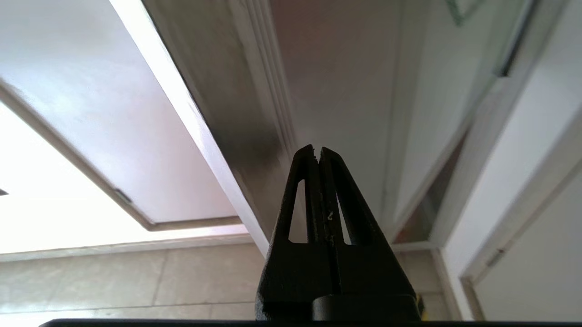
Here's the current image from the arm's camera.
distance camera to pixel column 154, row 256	1.6m.
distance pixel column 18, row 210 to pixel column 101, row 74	1.0m.
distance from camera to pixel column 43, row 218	1.4m.
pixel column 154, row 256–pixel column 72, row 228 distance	0.4m.
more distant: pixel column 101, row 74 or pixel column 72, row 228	Pixel column 72, row 228.
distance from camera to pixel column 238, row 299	1.3m.
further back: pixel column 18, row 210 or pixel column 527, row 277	Pixel column 18, row 210.
